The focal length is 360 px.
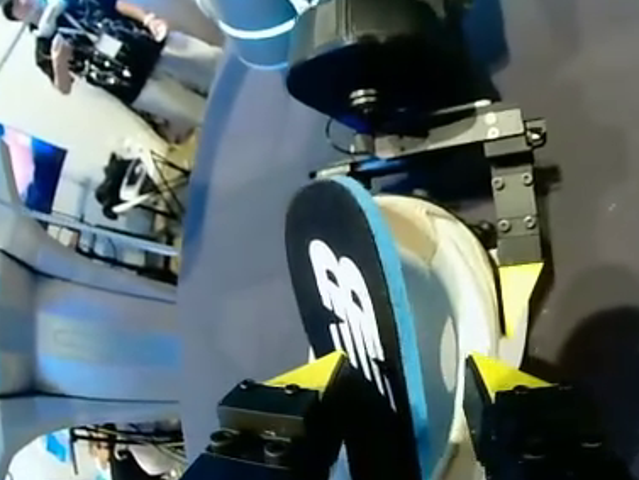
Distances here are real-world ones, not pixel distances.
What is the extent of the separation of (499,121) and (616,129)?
0.092 metres

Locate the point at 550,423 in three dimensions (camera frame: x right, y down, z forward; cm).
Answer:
(5.2, 4.6, 6.5)

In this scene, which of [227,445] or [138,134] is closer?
[227,445]

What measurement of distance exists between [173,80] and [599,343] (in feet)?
5.978

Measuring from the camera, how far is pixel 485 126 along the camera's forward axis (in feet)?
0.467

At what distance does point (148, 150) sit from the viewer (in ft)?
6.869

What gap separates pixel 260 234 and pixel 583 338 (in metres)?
0.291

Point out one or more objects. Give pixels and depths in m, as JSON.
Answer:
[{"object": "insole", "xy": [353, 299], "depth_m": 0.108}]

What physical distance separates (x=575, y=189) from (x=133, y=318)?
30.91 inches

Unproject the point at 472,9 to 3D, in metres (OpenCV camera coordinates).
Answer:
(0.120, -0.200, 0.240)

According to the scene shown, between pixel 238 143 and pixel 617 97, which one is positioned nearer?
pixel 617 97

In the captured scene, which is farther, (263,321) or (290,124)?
(290,124)

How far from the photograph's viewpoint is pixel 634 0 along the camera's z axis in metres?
0.138

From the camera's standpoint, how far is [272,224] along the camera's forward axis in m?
0.343

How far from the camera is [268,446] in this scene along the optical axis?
0.075 meters

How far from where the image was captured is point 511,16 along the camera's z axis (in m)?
0.212

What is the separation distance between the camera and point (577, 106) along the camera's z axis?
6.59 inches

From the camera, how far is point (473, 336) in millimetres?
123
